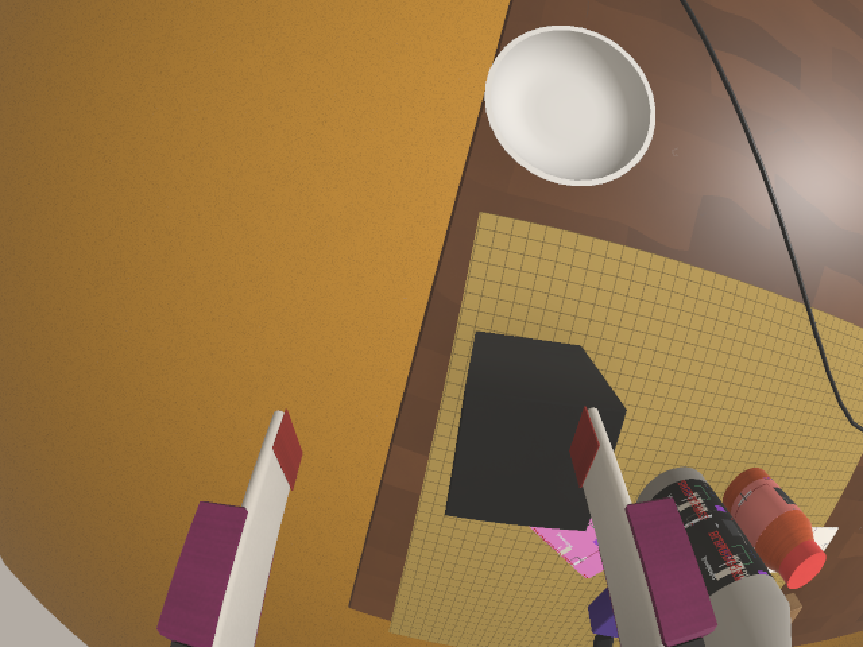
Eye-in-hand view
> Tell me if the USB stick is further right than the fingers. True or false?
True
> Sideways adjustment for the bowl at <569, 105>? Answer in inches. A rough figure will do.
3 in right
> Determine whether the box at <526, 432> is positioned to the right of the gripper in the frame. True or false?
True
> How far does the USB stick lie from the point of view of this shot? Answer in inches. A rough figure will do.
10 in
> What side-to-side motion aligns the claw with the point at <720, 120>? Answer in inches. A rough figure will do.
7 in right
